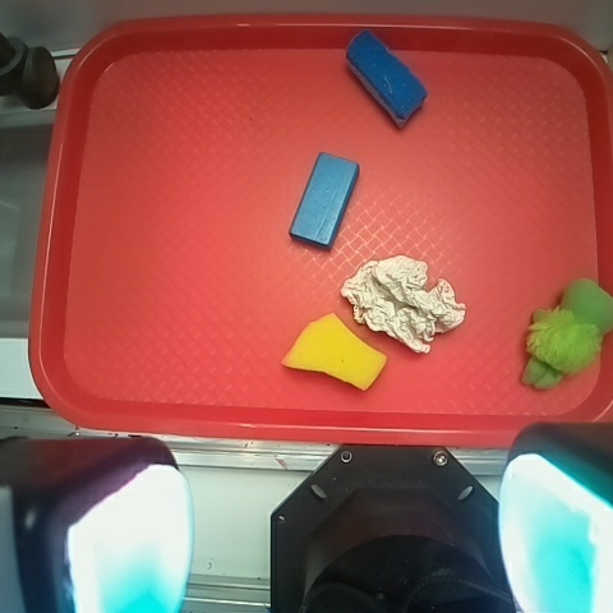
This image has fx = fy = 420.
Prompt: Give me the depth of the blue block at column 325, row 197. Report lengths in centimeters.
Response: 28.2 centimeters

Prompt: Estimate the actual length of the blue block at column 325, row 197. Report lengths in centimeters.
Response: 6.3 centimeters

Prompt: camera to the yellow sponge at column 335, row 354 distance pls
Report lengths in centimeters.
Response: 25.7 centimeters

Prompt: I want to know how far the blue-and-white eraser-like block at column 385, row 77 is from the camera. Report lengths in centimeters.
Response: 28.8 centimeters

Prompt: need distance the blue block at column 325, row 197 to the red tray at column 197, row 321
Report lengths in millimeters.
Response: 121 millimeters

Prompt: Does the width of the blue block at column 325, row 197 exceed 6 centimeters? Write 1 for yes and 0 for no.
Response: 0

